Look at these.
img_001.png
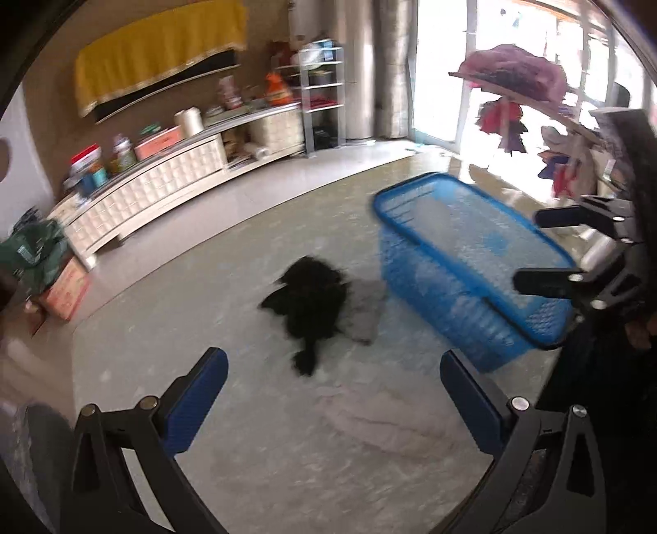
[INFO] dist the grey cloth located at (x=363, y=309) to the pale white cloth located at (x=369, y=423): 15.1 centimetres
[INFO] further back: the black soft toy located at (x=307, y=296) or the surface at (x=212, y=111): the surface at (x=212, y=111)
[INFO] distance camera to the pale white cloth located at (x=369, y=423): 23.0 centimetres
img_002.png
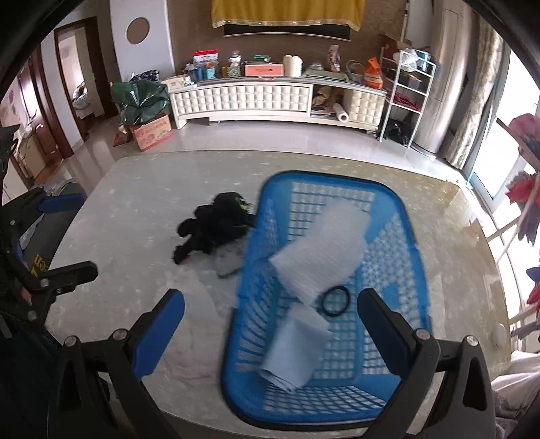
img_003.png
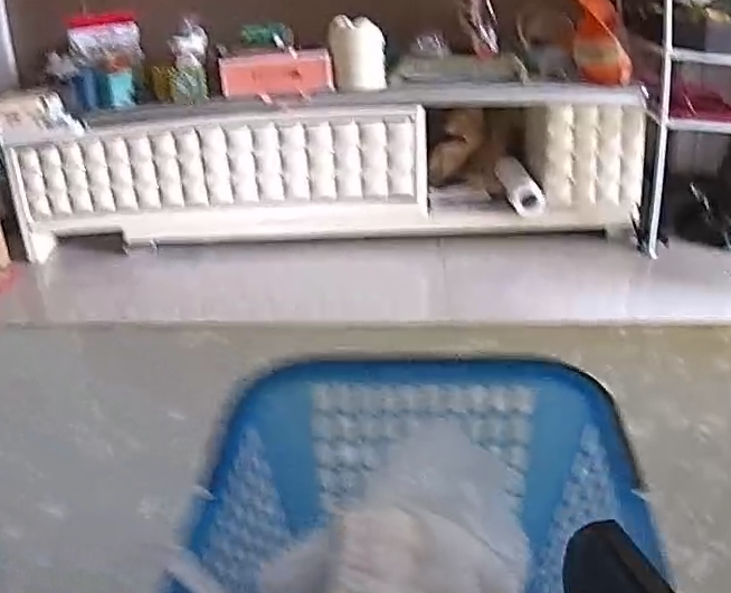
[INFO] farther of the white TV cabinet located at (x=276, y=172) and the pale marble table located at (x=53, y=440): the white TV cabinet
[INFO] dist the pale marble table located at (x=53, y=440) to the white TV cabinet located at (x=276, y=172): 130.3 centimetres
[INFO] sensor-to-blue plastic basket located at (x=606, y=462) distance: 28.1 centimetres
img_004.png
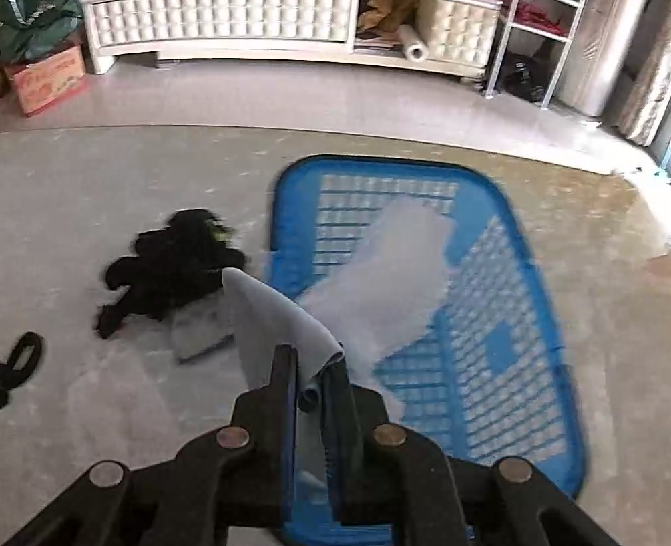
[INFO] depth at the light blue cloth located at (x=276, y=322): 13.0 centimetres
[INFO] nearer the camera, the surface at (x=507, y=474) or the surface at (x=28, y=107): the surface at (x=507, y=474)
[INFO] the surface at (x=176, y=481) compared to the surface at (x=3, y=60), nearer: the surface at (x=176, y=481)
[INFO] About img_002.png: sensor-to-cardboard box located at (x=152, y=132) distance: 131.7 centimetres
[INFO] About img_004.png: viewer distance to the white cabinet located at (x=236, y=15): 132.9 centimetres
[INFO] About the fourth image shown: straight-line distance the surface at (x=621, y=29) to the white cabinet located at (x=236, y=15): 163.3 centimetres
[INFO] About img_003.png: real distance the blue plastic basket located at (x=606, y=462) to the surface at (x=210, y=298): 139.6 centimetres
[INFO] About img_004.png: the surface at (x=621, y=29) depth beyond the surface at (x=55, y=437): 93.9 centimetres
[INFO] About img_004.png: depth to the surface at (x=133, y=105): 130.5 centimetres
